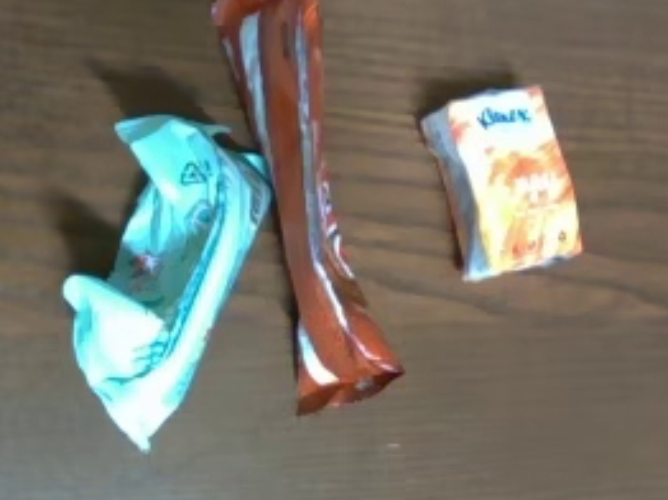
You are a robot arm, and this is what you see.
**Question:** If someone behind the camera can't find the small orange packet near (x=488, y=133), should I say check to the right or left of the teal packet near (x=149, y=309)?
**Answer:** right

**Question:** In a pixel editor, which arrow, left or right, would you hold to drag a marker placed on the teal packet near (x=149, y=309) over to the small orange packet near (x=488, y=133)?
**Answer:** right

